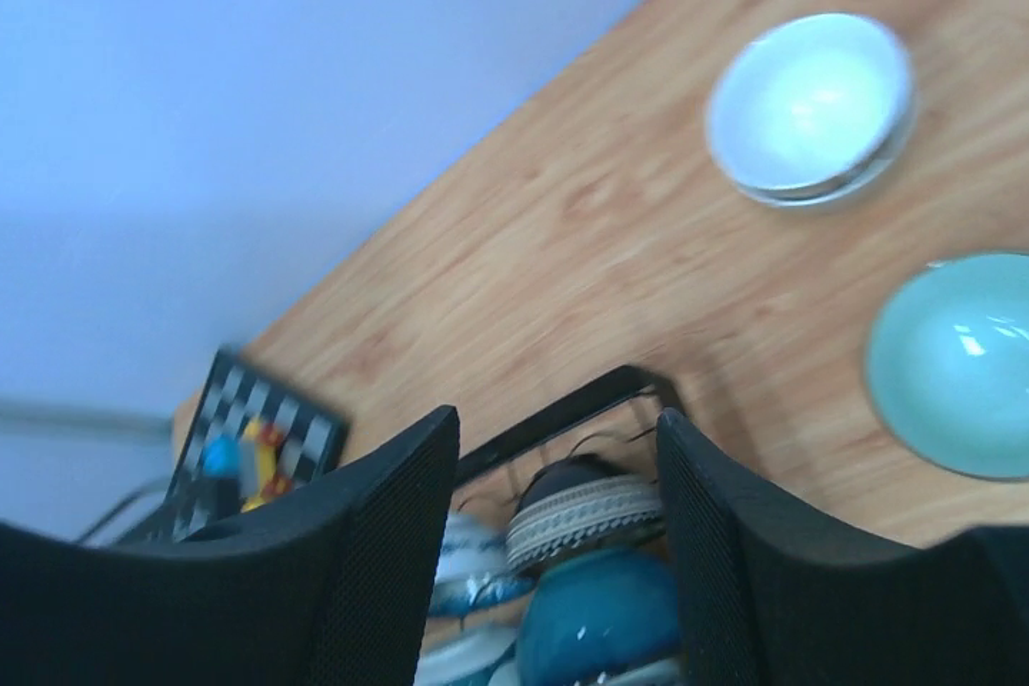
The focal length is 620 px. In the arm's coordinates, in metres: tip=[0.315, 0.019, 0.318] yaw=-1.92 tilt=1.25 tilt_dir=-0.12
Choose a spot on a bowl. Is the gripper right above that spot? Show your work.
Bowl: pixel (1003, 363)
Going straight down, the gripper lands at: (844, 493)
Error right in the image ≈ 0.097 m
Error up in the image ≈ 0.063 m
Image right, in the arm's axes = (cos(yaw), sin(yaw)) = (cos(-1.92), sin(-1.92)) = (-0.342, -0.940)
Image up, in the arm's axes = (-sin(yaw), cos(yaw)) = (0.940, -0.342)
Move = error right × image right + error up × image up = 0.097 × (-0.342, -0.940) + 0.063 × (0.940, -0.342) = (0.026, -0.113) m
Target = tip + move = (0.315, 0.019) + (0.026, -0.113) = (0.341, -0.094) m
Distance to move = √(0.026² + (-0.113)²) = 0.116 m
Lined up (within 0.02 m)? 0.116 ≥ 0.02, so no
